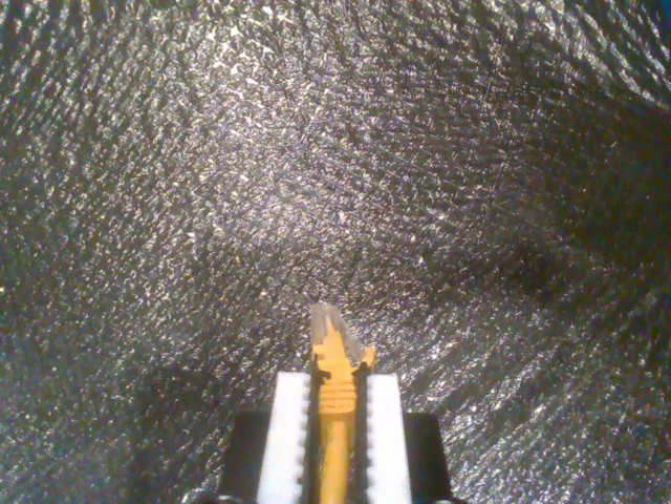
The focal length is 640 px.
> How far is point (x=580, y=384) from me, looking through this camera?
11.9 inches
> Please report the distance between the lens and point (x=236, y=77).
12.4 inches
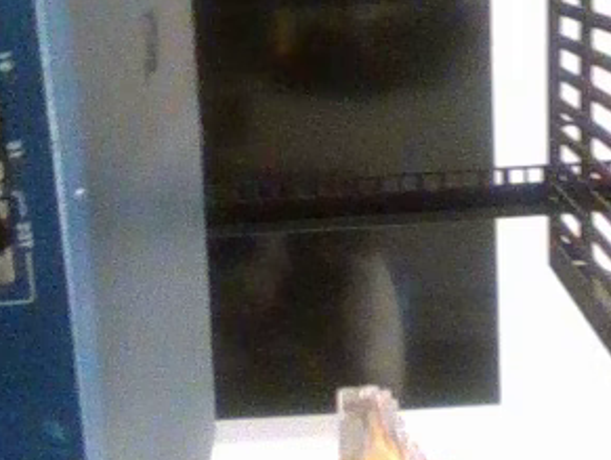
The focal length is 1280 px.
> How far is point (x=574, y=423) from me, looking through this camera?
119.1 inches
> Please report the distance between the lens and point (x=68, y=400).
8.7 inches
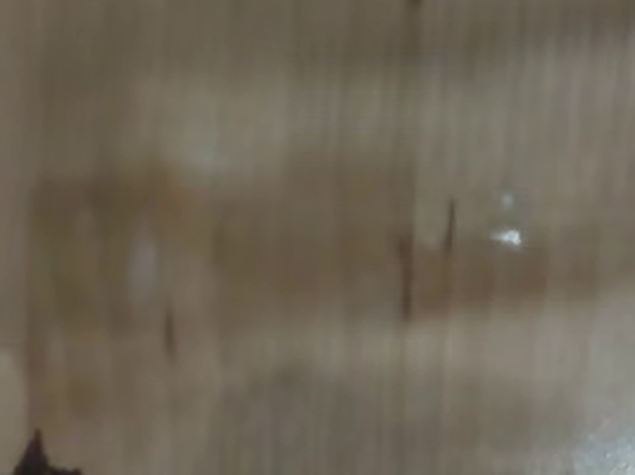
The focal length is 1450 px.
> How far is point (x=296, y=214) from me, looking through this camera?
6.5 inches
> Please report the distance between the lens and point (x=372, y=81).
6.3 inches
